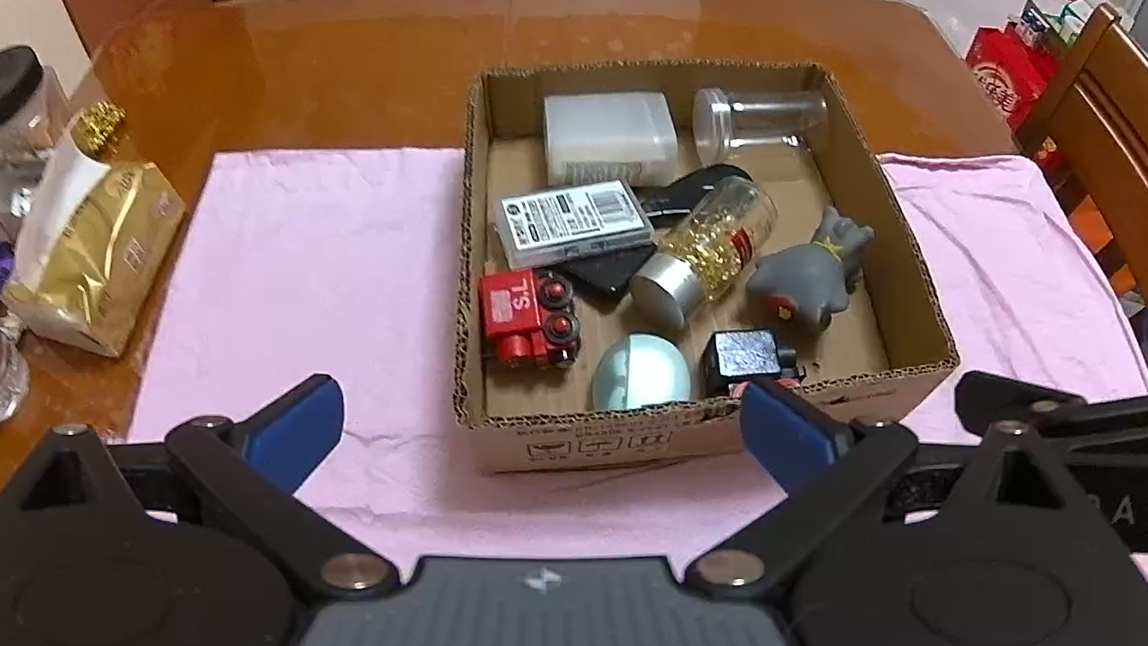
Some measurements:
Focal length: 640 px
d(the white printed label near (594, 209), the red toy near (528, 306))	8.2 cm.
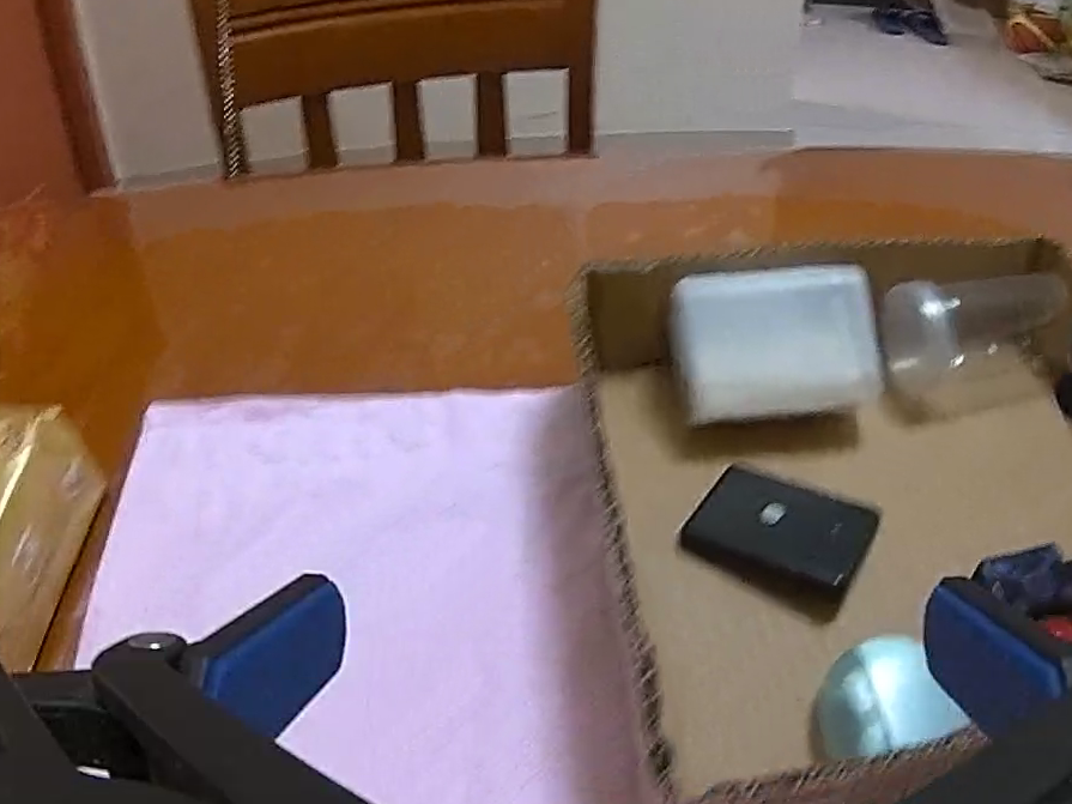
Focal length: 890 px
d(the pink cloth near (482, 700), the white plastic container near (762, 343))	18.3 cm.
